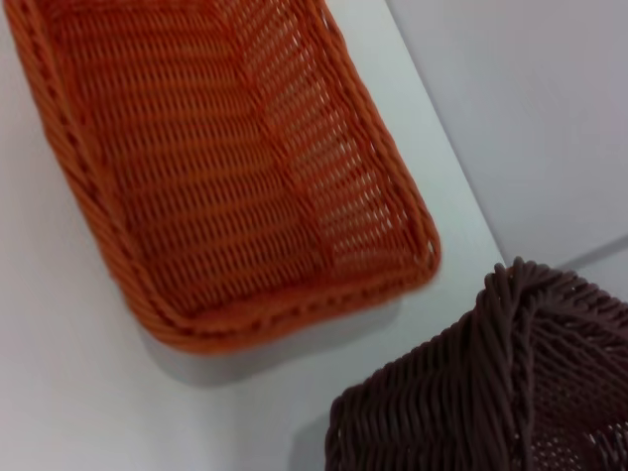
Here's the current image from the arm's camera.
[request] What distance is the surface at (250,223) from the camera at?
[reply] 423 mm
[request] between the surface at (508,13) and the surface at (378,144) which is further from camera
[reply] the surface at (508,13)
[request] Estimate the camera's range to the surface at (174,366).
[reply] 354 mm
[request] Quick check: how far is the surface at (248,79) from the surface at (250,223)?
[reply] 122 mm
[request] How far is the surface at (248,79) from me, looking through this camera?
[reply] 469 mm
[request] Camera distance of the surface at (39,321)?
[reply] 327 mm
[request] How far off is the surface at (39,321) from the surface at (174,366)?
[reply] 77 mm
